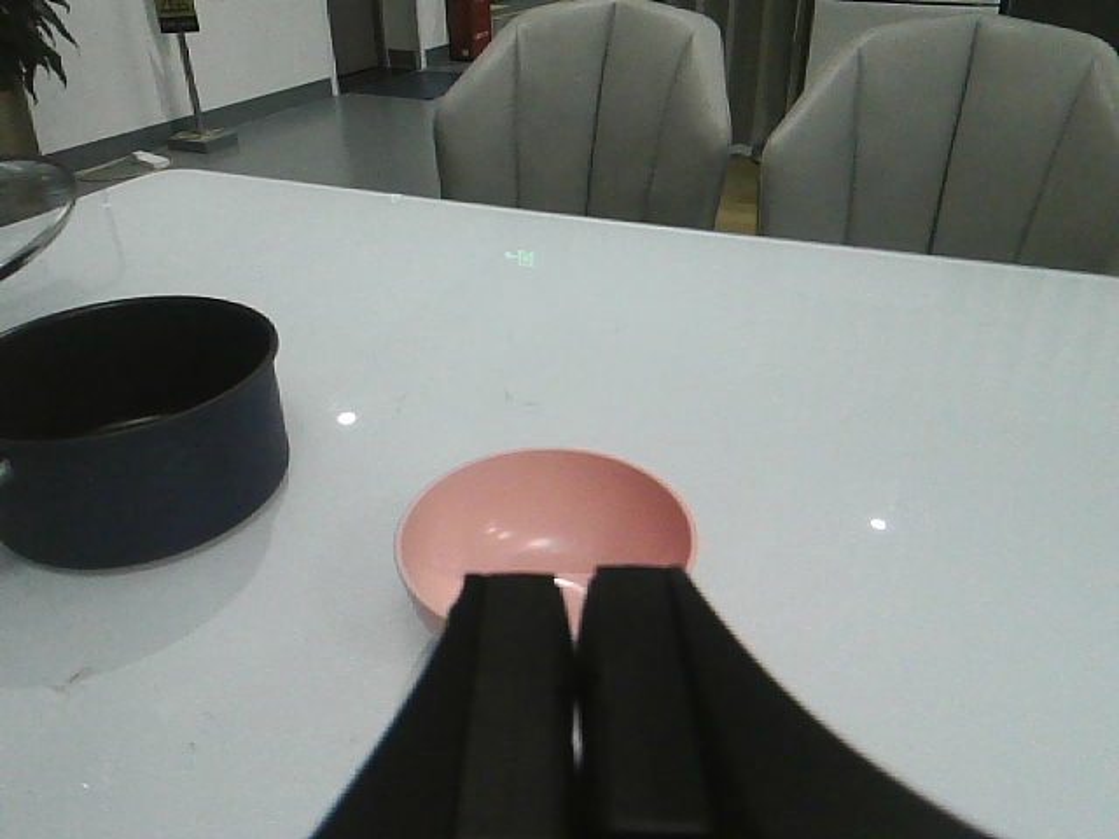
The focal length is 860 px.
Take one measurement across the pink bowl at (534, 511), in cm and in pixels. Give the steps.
True size ≈ 13.4 cm
Edges: (397, 536), (695, 539)
Size in the image = √((695 − 397)² + (539 − 536)²) = 298 px
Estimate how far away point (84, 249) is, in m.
0.860
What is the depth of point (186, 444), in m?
0.430
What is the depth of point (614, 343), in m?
0.671
